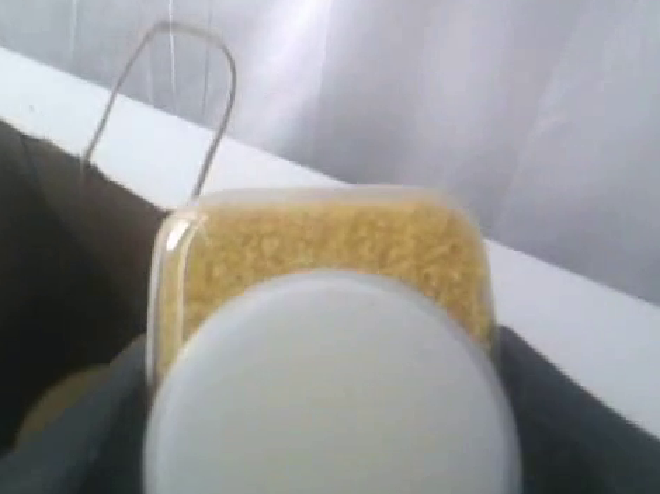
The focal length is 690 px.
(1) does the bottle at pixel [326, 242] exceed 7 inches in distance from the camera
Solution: no
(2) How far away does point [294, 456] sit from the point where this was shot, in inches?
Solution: From where the picture was taken, point [294, 456] is about 3.0 inches away.
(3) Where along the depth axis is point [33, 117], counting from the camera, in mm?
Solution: Point [33, 117] sits 781 millimetres from the camera.
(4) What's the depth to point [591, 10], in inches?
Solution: Point [591, 10] lies at roughly 24.4 inches from the camera.
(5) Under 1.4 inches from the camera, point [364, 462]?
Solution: no
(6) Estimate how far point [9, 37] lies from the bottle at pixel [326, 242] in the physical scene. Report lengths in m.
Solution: The straight-line distance between the bottle at pixel [326, 242] and point [9, 37] is 1.041 metres.
